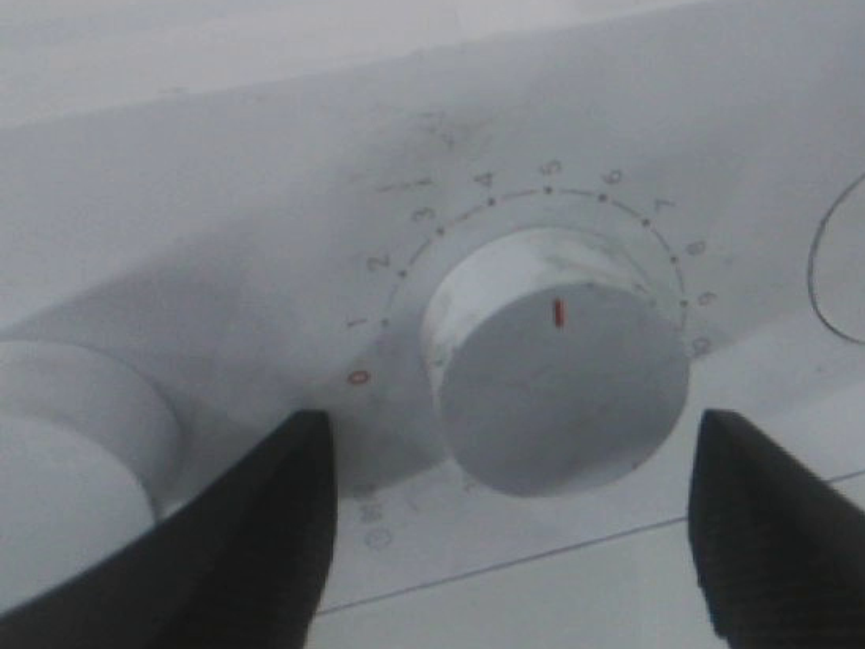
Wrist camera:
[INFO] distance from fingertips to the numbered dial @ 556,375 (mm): 22
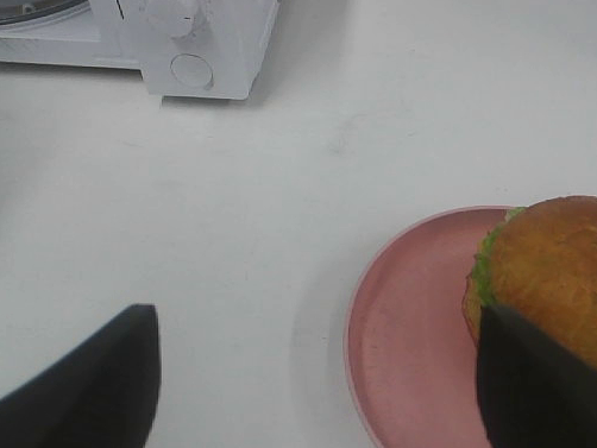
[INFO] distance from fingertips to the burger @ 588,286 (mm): 227
